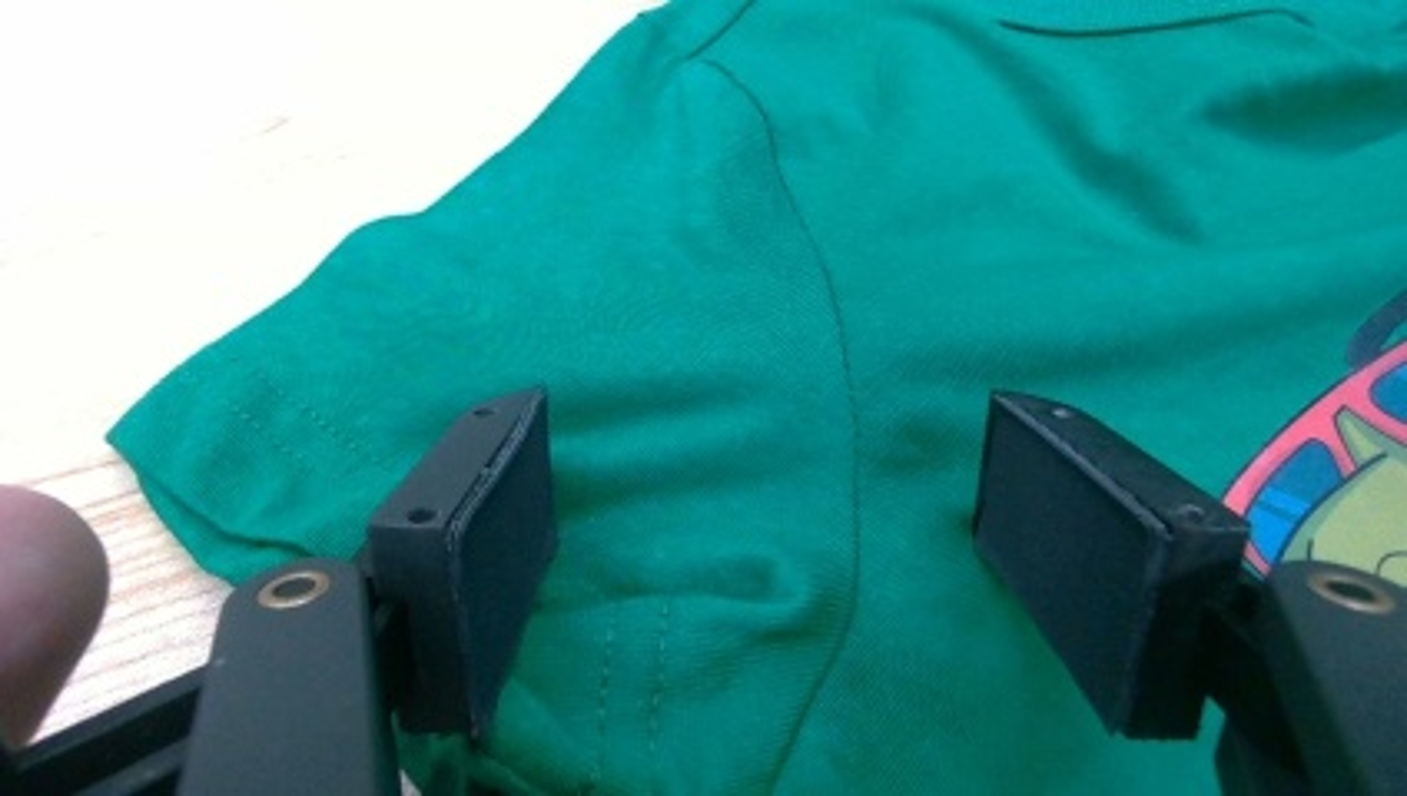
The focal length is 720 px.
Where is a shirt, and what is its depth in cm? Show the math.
Pixel: (798, 300)
Edge pixels: (144, 398), (1312, 398)
Span in pixels = 1312 − 144 = 1168 px
Real span ≈ 17.2 cm
Distance from the camera = focal length × real span ÷ span in pixels = 720 × 17.2 ÷ 1168 = 10.6 cm
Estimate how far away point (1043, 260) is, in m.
0.120
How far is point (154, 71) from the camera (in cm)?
16.2
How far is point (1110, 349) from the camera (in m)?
0.107
